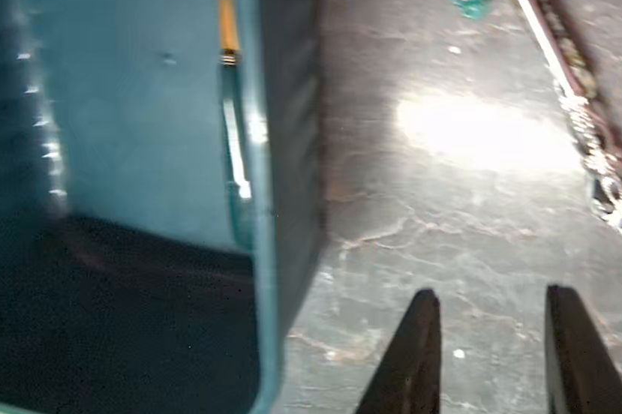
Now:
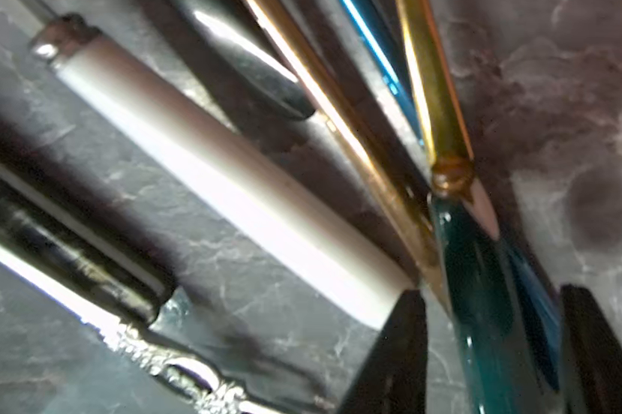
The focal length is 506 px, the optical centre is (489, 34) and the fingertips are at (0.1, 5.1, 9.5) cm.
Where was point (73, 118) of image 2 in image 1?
out of view
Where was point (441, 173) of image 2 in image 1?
out of view
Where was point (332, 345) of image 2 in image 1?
out of view
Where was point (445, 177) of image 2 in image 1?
out of view
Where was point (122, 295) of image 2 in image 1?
[581, 75]
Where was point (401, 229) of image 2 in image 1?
out of view
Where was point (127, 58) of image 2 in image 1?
out of view
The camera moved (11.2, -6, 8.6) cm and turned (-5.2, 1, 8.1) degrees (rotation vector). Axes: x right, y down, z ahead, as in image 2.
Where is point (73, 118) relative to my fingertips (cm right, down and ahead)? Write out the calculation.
Match in image 1: out of view, so can't triangulate
Estimated depth ≈ 10.3 cm
Right of the camera = (x - centre x) * depth / focal length = (73 - 489) * 10.3 / 506 = -8.5 cm
Down from the camera = (y - centre y) * depth / focal length = (118 - 34) * 10.3 / 506 = 1.7 cm
From the fingertips = (right, down, depth) - fingertips = (-8.5, 1.7, 10.3) - (0.1, 5.1, 9.5) = (-8.6, -3.4, 0.8) cm
If I closed now, would that point be between the fingertips? no
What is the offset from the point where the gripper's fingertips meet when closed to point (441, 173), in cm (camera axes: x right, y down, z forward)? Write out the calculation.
Match in image 1: out of view, so can't triangulate
Estimated depth ≈ 8.4 cm
Right of the camera = (x - centre x) * depth / focal length = (441 - 489) * 8.4 / 506 = -0.8 cm
Down from the camera = (y - centre y) * depth / focal length = (173 - 34) * 8.4 / 506 = 2.3 cm
From the fingertips = (right, down, depth) - fingertips = (-0.8, 2.3, 8.4) - (0.1, 5.1, 9.5) = (-0.9, -2.8, -1.1) cm
If I closed now, would that point be between the fingertips? no
